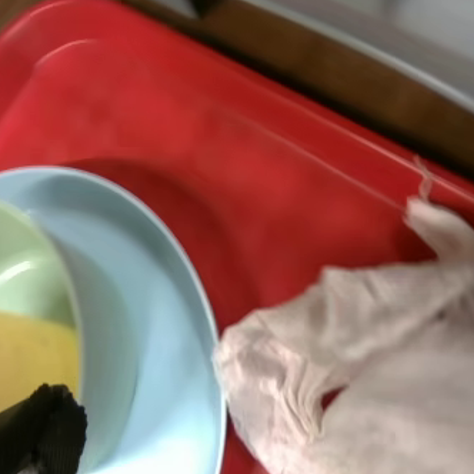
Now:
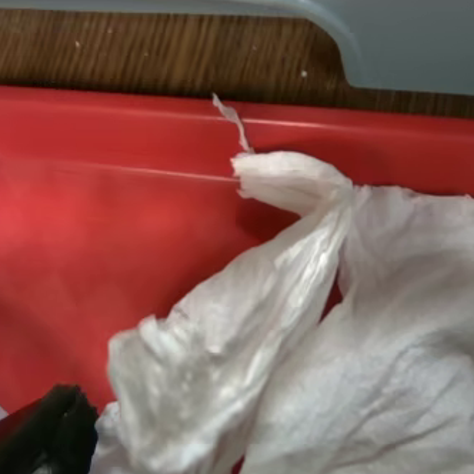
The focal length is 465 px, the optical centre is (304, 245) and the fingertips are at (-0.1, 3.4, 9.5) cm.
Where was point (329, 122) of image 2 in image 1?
out of view
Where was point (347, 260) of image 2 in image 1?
[461, 298]
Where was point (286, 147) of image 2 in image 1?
[451, 207]
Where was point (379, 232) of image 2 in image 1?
out of view
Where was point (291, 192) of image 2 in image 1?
[442, 237]
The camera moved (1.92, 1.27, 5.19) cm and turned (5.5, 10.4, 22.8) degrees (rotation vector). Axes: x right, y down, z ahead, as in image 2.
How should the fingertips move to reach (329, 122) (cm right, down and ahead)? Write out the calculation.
Same point in image 1: out of view, so can't triangulate
Depth: about 10.6 cm
Right of the camera = (x - centre x) * depth / focal length = (329 - 304) * 10.6 / 465 = 0.6 cm
Down from the camera = (y - centre y) * depth / focal length = (122 - 245) * 10.6 / 465 = -2.8 cm
Offset = (right, down, depth) - fingertips = (0.6, -2.8, 10.6) - (-0.1, 3.4, 9.5) = (0.7, -6.2, 1.1) cm
Between the fingers? no
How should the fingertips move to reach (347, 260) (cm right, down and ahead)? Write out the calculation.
Same point in image 1: (461, 298)
Lens distortion: small
Corrected for the turn = (461, 298) rotated by (-5.5, -10.4, -22.8) degrees = (391, 292)
Disparity in x = 391 - 347 = 44 px
Pixels from centre = 391 - 304 = 87 px
Depth = (focal length * move right - pixels from centre * move ahead) / disparity = (465 * 1.92 - 87 * 5.19) / 44 = (892.8 - 451.53) / 44 = 441.27 / 44 = 10.0 cm
Right of the camera = (x - centre x) * depth / focal length = (347 - 304) * 10.0 / 465 = 0.9 cm
Down from the camera = (y - centre y) * depth / focal length = (260 - 245) * 10.0 / 465 = 0.3 cm
Offset = (right, down, depth) - fingertips = (0.9, 0.3, 10.0) - (-0.1, 3.4, 9.5) = (1.0, -3.1, 0.5) cm
Between the fingers? no
